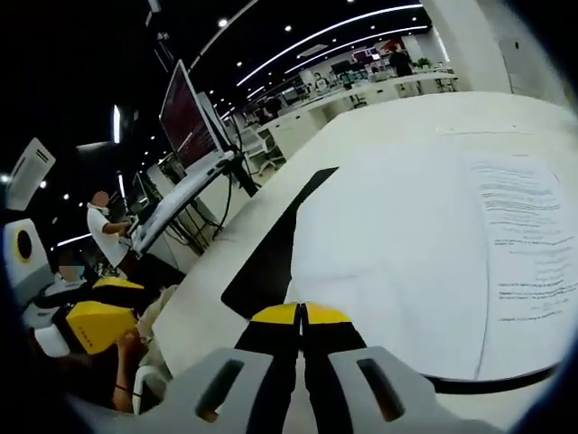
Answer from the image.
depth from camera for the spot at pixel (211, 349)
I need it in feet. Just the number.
0.6
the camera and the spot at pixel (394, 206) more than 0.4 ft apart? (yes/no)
Yes.
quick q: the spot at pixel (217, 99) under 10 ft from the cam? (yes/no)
No.
